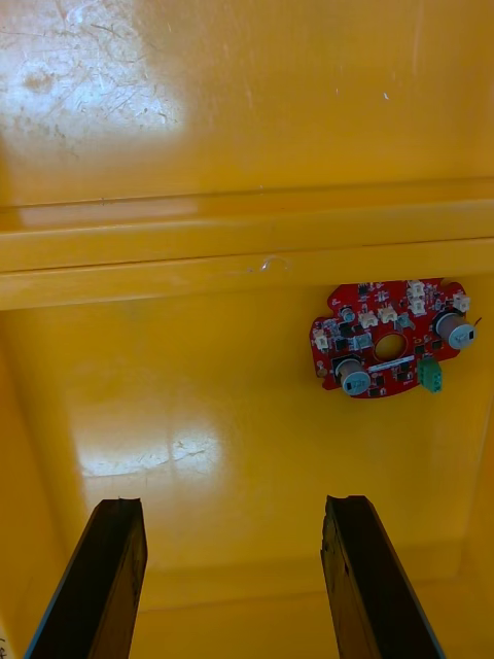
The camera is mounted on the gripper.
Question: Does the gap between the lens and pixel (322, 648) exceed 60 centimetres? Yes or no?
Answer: no

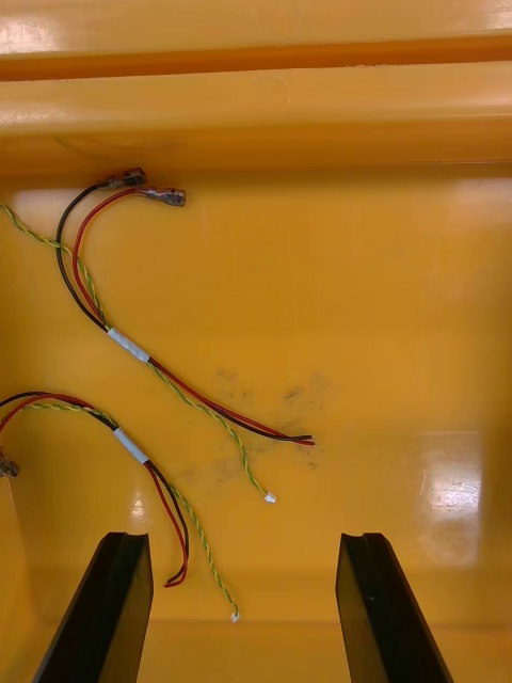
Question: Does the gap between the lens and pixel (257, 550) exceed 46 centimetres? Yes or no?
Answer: no

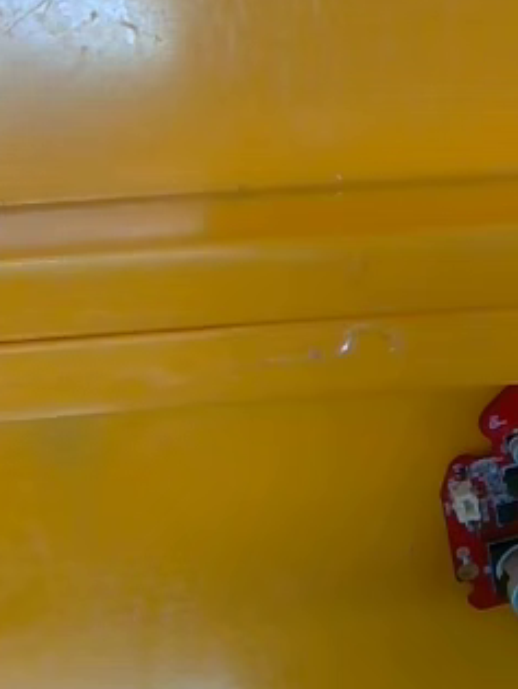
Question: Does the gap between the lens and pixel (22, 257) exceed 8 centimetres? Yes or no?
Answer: yes

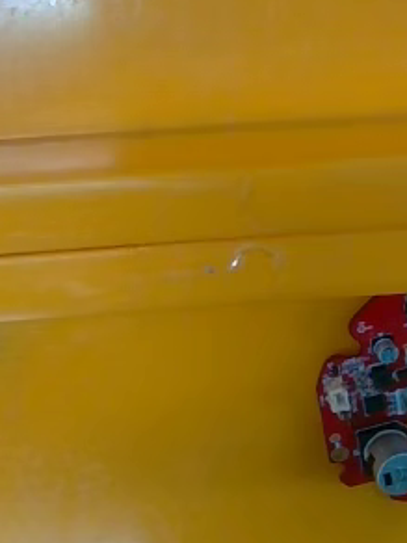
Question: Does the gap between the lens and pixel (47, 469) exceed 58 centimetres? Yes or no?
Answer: no

